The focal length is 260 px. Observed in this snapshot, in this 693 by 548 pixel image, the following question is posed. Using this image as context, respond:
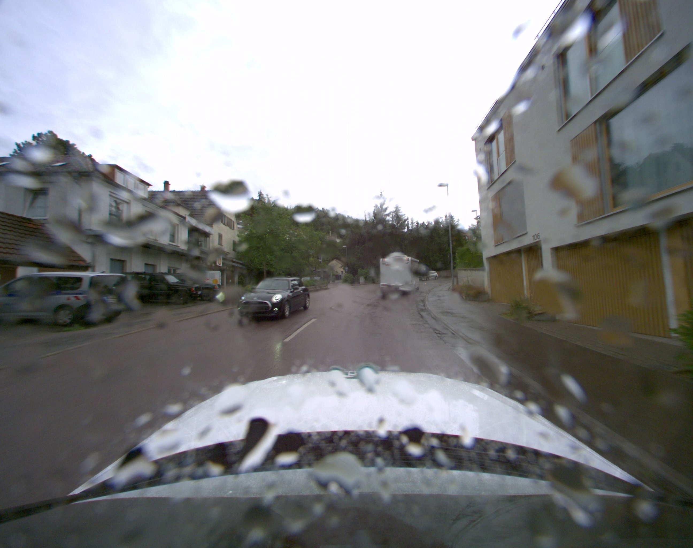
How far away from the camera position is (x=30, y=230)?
1266cm

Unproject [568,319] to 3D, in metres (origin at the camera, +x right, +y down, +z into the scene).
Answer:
(6.37, 1.37, 7.62)

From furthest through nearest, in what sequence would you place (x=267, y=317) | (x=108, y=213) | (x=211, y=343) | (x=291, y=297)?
1. (x=108, y=213)
2. (x=291, y=297)
3. (x=267, y=317)
4. (x=211, y=343)

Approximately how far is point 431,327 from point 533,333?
245cm

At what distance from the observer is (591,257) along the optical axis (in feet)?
22.6

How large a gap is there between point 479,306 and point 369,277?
77.4 feet

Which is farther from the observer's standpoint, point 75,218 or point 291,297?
point 75,218

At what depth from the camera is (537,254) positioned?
31.9ft

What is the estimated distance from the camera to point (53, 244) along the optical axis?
1279 cm

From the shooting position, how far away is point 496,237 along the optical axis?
12.2m

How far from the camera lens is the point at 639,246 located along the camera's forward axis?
18.7 ft

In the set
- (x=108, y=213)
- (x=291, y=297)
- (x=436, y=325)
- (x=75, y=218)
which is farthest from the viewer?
(x=108, y=213)

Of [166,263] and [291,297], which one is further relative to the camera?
[166,263]

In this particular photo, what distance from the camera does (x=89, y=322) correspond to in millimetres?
8794

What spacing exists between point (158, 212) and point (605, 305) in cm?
2489

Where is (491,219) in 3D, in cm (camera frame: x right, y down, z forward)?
(686, -258, 1273)

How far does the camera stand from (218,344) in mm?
5718

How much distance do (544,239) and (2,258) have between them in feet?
65.3

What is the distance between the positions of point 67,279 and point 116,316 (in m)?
1.78

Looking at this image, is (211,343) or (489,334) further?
(489,334)

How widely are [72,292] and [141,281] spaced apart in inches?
257

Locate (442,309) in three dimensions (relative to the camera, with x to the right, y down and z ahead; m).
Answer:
(3.79, 1.52, 10.73)

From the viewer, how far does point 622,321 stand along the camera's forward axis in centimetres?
611
